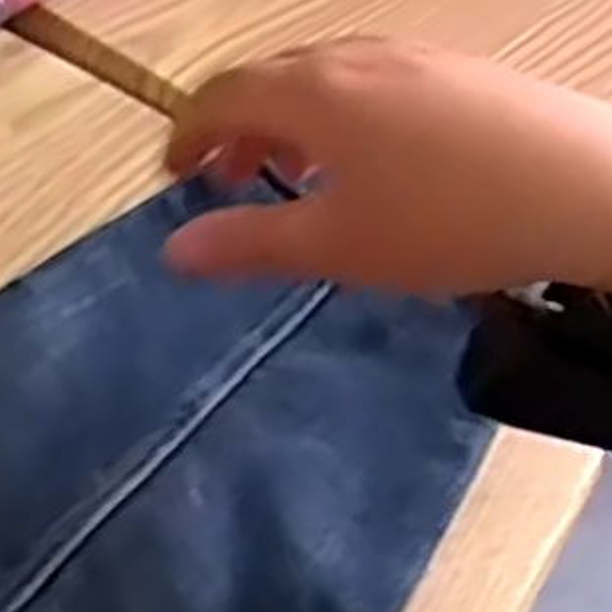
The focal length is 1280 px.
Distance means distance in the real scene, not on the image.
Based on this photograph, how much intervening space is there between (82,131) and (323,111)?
22.3 cm

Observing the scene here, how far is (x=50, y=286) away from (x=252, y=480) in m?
0.097

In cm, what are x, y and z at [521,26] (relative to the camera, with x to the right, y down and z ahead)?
(10.2, -13.2, 59.5)

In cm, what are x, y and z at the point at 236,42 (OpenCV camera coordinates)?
(-3.1, -11.6, 56.2)

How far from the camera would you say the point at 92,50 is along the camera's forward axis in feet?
1.806

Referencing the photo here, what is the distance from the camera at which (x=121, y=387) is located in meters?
0.427

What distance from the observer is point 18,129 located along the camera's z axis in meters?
0.518

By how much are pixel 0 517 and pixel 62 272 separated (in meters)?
0.094

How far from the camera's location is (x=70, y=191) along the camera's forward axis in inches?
19.46

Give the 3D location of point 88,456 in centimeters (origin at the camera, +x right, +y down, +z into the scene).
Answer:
(-6.5, 4.5, 40.8)

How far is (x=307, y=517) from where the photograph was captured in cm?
40.4

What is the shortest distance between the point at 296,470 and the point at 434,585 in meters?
0.056

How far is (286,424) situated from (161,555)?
0.063 metres

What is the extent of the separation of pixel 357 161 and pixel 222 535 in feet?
0.458

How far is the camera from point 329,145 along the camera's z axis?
31.8 centimetres

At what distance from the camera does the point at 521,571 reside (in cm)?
40.8

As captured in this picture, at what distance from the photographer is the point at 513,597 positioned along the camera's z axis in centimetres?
40.1

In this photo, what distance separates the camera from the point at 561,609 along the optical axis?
3.940 feet
